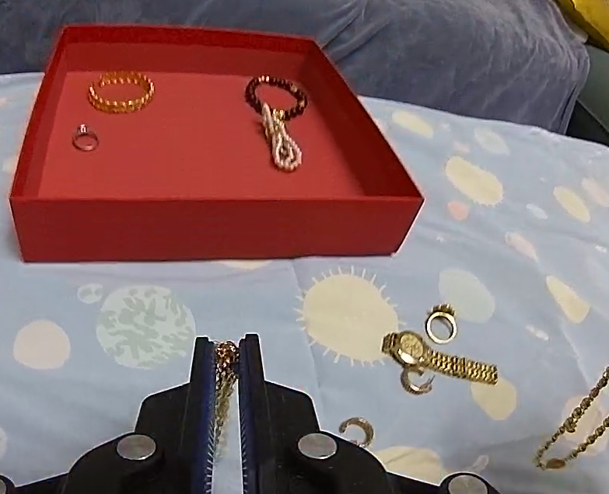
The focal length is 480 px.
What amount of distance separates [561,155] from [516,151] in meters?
0.091

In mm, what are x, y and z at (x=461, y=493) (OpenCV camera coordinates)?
(26, 38, 66)

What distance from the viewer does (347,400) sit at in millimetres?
243

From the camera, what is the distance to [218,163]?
1.138ft

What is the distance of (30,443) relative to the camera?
0.176 metres

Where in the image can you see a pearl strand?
(281, 144)

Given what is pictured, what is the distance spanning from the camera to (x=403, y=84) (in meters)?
0.933

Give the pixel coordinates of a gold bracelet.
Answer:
(120, 92)

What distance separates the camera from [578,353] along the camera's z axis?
314mm

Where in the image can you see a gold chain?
(589, 416)

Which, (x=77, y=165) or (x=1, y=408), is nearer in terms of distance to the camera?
(x=1, y=408)

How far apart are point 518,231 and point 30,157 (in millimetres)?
382

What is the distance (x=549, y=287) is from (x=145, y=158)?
0.330 meters

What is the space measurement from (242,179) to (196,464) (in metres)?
0.279

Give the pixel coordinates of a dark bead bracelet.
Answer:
[276, 96]

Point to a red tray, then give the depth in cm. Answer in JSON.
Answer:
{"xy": [214, 230], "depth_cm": 26.1}

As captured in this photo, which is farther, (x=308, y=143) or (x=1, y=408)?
(x=308, y=143)

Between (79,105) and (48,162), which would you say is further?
(79,105)

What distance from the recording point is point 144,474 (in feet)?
0.233

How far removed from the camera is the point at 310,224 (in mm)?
279

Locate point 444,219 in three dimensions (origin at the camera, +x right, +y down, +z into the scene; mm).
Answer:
(112, -21, 373)

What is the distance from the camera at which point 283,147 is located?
368 mm

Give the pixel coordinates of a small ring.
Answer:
[83,140]
